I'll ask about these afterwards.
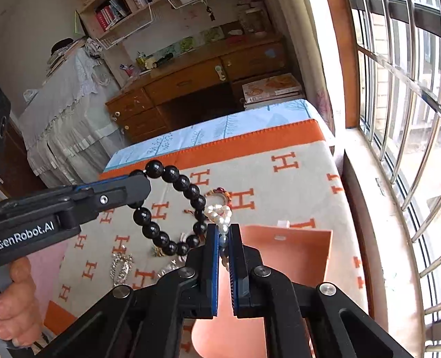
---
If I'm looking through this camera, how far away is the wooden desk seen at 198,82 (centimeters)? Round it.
roughly 112 centimeters

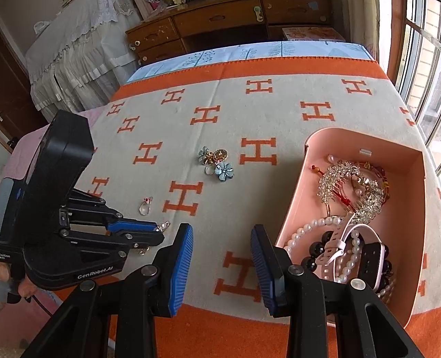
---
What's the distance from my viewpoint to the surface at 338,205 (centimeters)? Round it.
roughly 19 centimeters

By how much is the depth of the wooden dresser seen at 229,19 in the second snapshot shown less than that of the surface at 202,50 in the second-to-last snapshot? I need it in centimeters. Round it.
36 centimeters

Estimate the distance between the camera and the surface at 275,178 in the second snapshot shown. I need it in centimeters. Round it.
roughly 23 centimeters

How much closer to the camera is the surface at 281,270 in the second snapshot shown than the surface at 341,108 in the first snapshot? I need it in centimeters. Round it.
67 centimeters

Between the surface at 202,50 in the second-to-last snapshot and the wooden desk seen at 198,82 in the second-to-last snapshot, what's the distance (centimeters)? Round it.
roughly 34 centimeters

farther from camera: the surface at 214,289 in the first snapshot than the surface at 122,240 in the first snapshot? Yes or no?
no

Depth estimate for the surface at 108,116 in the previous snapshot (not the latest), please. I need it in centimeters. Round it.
roughly 139 centimeters

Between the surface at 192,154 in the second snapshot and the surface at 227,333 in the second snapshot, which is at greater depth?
the surface at 192,154 in the second snapshot

